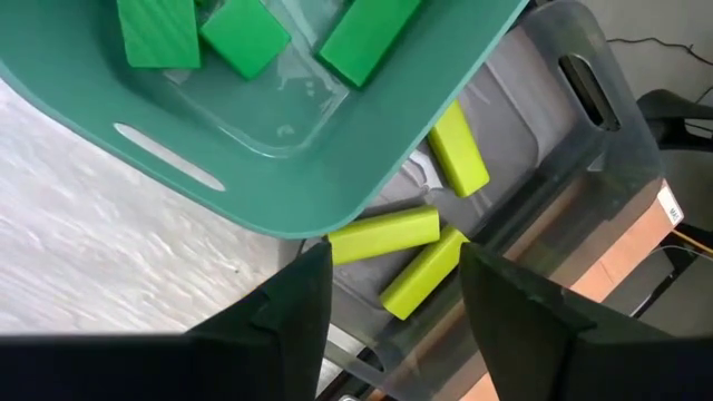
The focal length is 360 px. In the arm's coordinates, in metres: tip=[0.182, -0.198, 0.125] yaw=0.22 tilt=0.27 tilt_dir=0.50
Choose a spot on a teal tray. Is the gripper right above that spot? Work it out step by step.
Teal tray: at (333, 167)
Going straight down, the gripper lands at: (350, 208)
Offset right in the picture ≈ 0.000 m
Offset up in the picture ≈ 0.010 m
Picture right, in the arm's axes = (cos(yaw), sin(yaw)) = (cos(0.22), sin(0.22)) = (0.976, 0.218)
Picture up, in the arm's axes = (-sin(yaw), cos(yaw)) = (-0.218, 0.976)
Move = offset right * picture right + offset up * picture up = 0.000 * (0.976, 0.218) + 0.010 * (-0.218, 0.976) = (-0.002, 0.010) m
New position = tip + move = (0.182, -0.198) + (-0.002, 0.010) = (0.180, -0.188) m
Distance to move = sqrt((-0.002)^2 + 0.010^2) = 0.010 m
Lined up (within 0.02 m)? 0.010 < 0.02, so yes
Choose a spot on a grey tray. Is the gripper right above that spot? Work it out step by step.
Grey tray: at (535, 145)
Going straight down, the gripper lands at: (350, 208)
Offset right in the picture ≈ 0.163 m
Offset up in the picture ≈ 0.012 m
Picture right, in the arm's axes = (cos(yaw), sin(yaw)) = (cos(0.22), sin(0.22)) = (0.976, 0.218)
Picture up, in the arm's axes = (-sin(yaw), cos(yaw)) = (-0.218, 0.976)
Move = offset right * picture right + offset up * picture up = 0.163 * (0.976, 0.218) + 0.012 * (-0.218, 0.976) = (0.156, 0.047) m
New position = tip + move = (0.182, -0.198) + (0.156, 0.047) = (0.338, -0.151) m
Distance to move = sqrt(0.156^2 + 0.047^2) = 0.163 m
Lined up (within 0.02 m)? 0.163 >= 0.02, so no
